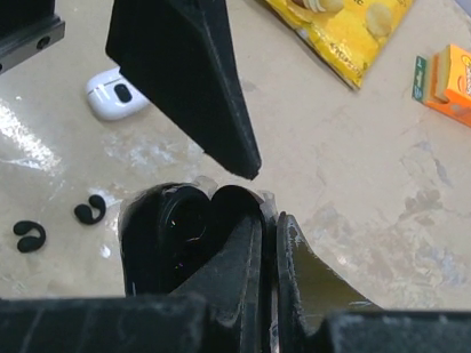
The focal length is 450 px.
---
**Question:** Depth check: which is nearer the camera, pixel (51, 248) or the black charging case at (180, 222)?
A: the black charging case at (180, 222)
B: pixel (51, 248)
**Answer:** A: the black charging case at (180, 222)

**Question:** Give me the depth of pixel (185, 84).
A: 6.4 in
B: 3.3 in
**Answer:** A: 6.4 in

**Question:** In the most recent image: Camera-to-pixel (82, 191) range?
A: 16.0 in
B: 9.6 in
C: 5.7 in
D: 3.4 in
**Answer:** A: 16.0 in

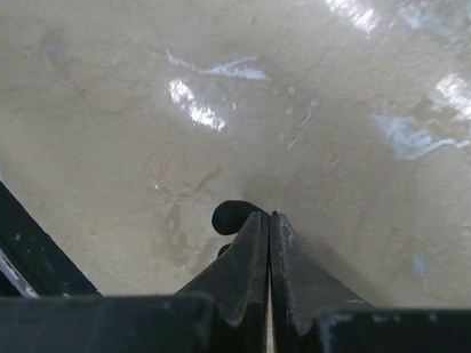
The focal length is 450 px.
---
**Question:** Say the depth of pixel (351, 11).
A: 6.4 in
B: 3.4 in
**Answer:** A: 6.4 in

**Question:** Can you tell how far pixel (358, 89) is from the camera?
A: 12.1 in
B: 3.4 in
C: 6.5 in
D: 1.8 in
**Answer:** C: 6.5 in

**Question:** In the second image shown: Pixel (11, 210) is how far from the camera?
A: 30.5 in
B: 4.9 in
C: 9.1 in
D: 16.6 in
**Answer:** C: 9.1 in

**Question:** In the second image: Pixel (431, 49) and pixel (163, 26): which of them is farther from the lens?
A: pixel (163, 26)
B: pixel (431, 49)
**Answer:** A: pixel (163, 26)

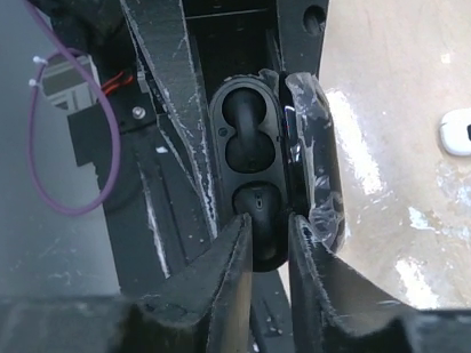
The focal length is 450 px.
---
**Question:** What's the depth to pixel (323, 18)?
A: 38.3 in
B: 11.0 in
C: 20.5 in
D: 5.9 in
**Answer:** D: 5.9 in

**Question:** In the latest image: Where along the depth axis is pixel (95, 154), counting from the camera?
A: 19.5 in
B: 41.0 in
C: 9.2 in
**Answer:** A: 19.5 in

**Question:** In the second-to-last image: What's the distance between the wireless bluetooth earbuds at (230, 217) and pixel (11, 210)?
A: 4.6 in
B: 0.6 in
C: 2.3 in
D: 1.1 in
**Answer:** A: 4.6 in

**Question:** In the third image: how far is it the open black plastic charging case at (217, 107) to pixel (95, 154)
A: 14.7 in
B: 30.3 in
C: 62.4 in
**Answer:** A: 14.7 in

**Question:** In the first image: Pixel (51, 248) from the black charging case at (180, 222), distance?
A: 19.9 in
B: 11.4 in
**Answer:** B: 11.4 in

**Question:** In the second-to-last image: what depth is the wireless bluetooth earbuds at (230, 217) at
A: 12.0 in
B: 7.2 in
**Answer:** B: 7.2 in

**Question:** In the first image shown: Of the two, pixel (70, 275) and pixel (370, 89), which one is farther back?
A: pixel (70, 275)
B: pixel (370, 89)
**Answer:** B: pixel (370, 89)

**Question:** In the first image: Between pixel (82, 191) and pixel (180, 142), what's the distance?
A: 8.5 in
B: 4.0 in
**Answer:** B: 4.0 in

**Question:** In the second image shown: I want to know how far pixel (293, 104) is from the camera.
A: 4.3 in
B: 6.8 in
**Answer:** B: 6.8 in

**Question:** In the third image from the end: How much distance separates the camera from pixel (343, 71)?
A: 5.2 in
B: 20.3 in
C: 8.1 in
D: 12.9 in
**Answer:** B: 20.3 in

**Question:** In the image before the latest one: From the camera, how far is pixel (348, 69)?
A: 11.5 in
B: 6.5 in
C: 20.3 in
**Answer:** B: 6.5 in

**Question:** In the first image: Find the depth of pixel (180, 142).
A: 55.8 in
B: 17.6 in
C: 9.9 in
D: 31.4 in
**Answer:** B: 17.6 in

